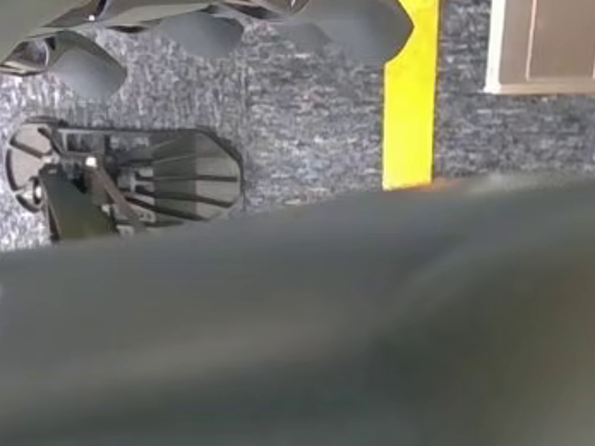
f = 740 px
Can you tell how far the spot at pixel (482,50) is from the camera? -> 28.8 inches
Please estimate how far the spot at pixel (264,79) lies from the spot at pixel (384,138). -> 5.4 inches
How far is the spot at pixel (537,60) from me, looking through this camera? -> 29.0 inches
Quick one: depth of the spot at pixel (384,138)? -> 30.3 inches
Judge whether the spot at pixel (492,95) lies more than 20 inches away from the camera. -> Yes
What depth would a depth sensor at the camera report for the spot at pixel (393,126)? -> 30.1 inches
